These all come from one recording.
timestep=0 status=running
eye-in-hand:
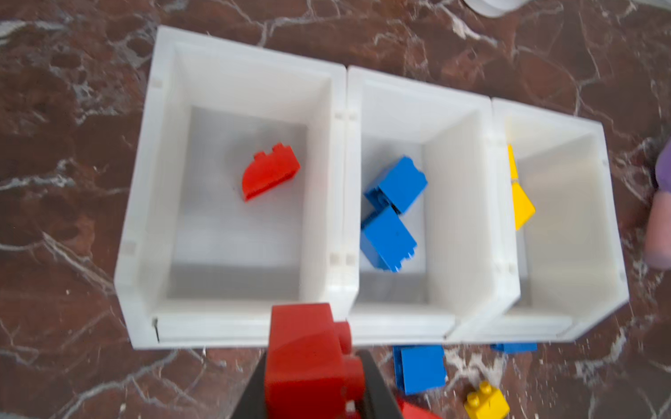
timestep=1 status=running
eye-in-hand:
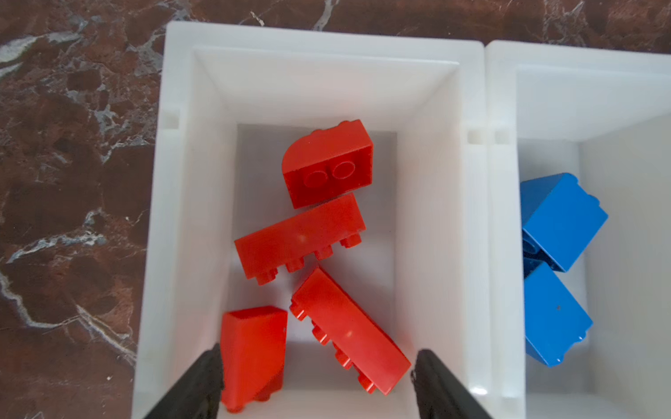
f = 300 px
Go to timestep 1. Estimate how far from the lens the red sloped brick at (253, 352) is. 0.148 m
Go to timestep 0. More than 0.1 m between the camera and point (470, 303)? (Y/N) Y
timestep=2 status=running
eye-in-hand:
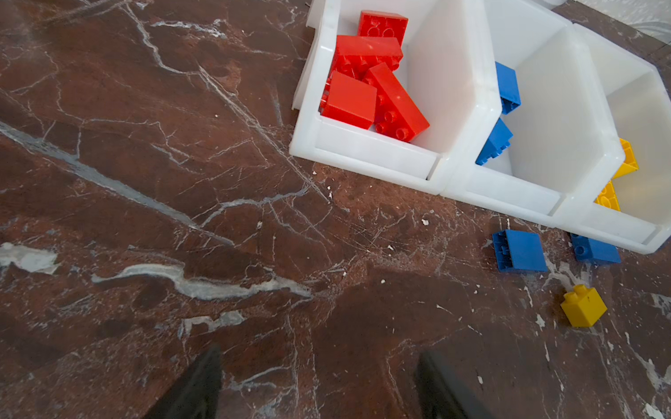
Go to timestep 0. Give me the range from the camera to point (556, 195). 0.304 m
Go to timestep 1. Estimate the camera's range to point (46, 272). 0.166 m
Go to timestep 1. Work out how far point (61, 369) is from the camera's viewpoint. 0.165 m
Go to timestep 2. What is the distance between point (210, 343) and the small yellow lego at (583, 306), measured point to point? 0.301 m
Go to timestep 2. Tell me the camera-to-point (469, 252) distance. 0.266 m
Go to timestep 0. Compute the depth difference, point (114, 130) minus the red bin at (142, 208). 0.070 m
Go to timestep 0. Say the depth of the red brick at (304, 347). 0.079 m
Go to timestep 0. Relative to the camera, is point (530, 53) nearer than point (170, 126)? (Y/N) N
